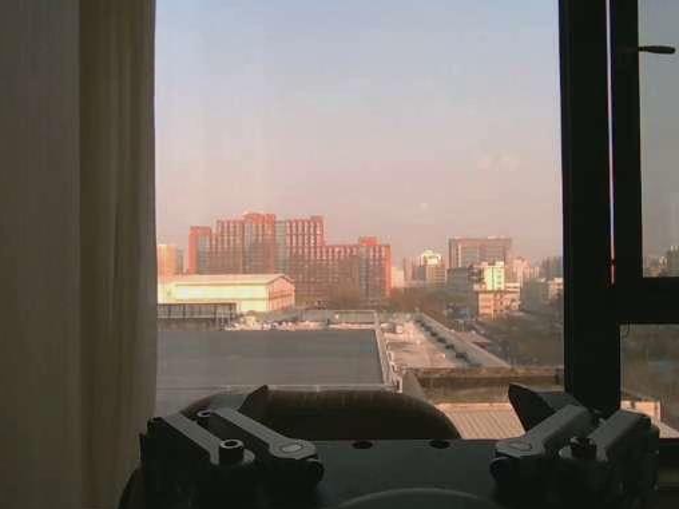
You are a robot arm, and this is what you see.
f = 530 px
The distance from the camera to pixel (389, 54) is 4.5 ft.
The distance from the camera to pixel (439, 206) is 4.6 ft.
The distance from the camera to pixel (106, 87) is 3.2 ft.
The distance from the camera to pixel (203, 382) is 4.6 ft.
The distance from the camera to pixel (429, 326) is 4.6 ft.
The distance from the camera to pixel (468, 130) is 4.5 ft.
